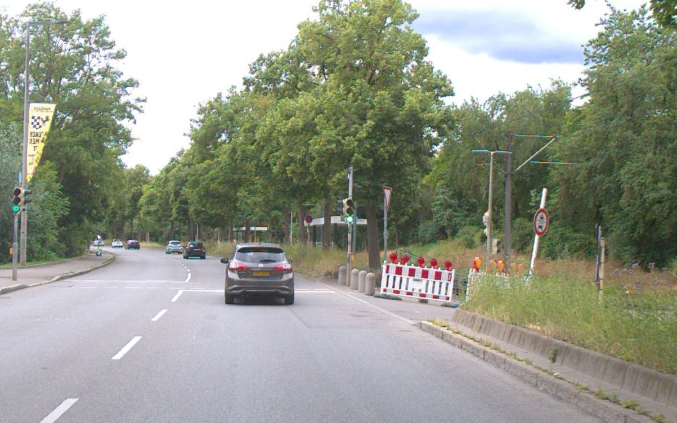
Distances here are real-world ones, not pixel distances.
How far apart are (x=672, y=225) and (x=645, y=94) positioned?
6.75 meters

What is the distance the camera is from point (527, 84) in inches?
2678

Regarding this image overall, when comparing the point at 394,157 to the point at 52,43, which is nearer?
the point at 394,157

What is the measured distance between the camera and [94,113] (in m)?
71.0

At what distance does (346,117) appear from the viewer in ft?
115

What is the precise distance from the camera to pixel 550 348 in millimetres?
11331

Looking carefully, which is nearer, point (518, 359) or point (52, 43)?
point (518, 359)

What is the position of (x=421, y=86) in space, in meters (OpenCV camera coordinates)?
(3.25, -4.67, 36.19)

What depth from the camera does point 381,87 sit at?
37.5 m

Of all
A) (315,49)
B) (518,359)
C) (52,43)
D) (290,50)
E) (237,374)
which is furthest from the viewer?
(52,43)

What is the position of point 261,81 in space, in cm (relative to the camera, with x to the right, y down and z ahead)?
(-388, -628, 4606)

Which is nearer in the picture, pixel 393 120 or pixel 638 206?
pixel 393 120

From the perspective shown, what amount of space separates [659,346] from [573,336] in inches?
108

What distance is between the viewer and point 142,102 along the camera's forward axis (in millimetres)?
63429

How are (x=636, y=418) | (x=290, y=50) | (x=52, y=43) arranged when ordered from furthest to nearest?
(x=52, y=43) → (x=290, y=50) → (x=636, y=418)

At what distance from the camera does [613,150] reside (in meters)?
47.0

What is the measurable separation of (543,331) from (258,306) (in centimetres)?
1046

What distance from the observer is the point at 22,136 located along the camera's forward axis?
49.0 m

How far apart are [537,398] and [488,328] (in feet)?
16.4

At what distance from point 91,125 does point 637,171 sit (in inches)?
1463

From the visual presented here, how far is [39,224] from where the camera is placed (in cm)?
5035

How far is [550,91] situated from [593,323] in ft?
187

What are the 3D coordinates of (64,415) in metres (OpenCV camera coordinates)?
(-2.44, 1.74, 7.95)
